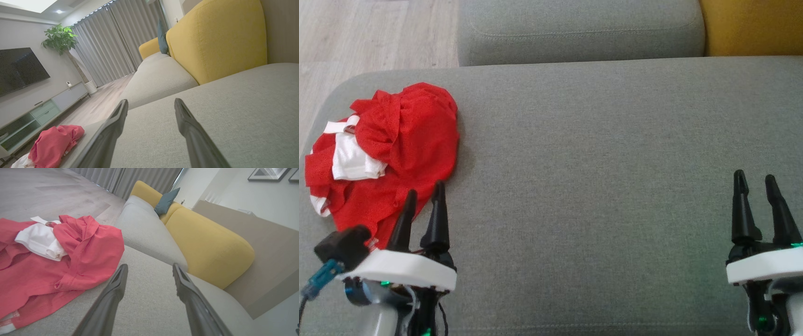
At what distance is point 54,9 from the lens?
2845 millimetres

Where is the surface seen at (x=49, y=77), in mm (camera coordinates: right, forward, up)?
(-2287, 2588, 371)

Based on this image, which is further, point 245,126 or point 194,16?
point 194,16

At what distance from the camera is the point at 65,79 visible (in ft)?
10.00

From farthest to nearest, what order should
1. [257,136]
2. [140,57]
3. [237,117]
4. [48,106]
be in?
1. [140,57]
2. [48,106]
3. [237,117]
4. [257,136]

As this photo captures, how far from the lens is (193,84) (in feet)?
2.15

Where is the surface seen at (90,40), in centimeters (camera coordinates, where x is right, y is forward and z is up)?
(-188.8, 363.8, 170.1)

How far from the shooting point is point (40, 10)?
8.351 feet

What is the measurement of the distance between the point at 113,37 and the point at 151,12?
132.6 cm

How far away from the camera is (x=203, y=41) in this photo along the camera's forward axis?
505mm

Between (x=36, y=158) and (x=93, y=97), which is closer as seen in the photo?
(x=36, y=158)

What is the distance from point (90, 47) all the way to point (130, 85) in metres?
3.55

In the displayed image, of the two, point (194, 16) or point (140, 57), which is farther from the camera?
point (140, 57)

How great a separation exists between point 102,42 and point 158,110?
395.2 cm

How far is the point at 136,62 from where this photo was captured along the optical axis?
3796 mm

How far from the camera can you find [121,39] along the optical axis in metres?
3.56

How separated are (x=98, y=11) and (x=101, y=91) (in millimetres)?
2348

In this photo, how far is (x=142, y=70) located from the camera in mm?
1411

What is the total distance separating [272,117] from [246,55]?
0.41 meters

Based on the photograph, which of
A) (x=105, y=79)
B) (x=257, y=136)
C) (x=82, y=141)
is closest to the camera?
(x=257, y=136)

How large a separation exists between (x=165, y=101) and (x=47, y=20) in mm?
4419

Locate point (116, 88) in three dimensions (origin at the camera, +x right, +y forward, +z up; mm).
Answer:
(-798, 2781, 113)

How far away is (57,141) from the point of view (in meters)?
0.37
